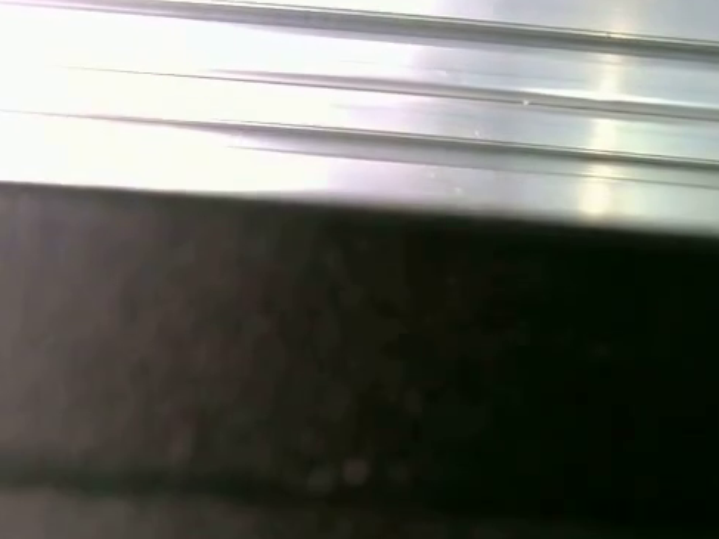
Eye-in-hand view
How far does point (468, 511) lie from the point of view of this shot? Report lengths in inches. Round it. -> ~6 inches
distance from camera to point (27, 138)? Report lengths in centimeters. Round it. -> ~20 centimeters
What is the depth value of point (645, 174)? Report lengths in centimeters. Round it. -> ~19 centimeters
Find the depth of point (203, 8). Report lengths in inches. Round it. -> ~8 inches
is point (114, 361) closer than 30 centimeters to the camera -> yes
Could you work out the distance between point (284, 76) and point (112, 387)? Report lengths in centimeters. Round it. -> ~11 centimeters
